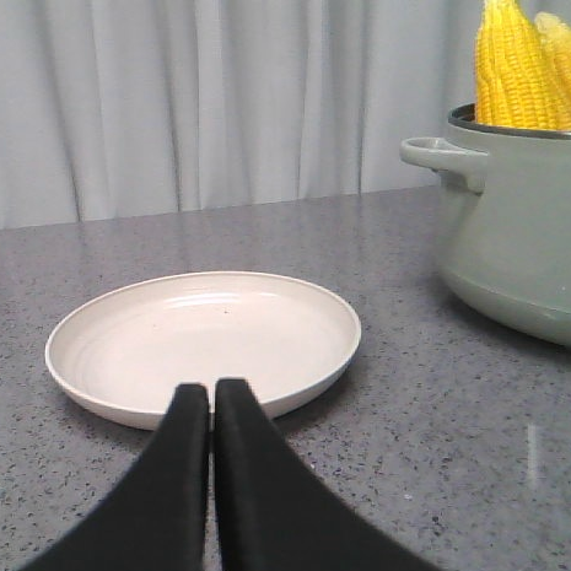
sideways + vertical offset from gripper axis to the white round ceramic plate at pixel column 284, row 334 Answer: right: 6 centimeters and down: 12 centimeters
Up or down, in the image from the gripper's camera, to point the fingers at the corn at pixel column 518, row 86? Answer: up
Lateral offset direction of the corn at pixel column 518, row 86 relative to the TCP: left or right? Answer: right
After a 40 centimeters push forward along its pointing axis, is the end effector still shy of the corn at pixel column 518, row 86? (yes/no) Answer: no
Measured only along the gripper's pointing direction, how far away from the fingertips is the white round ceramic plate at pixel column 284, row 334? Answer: 27 centimeters
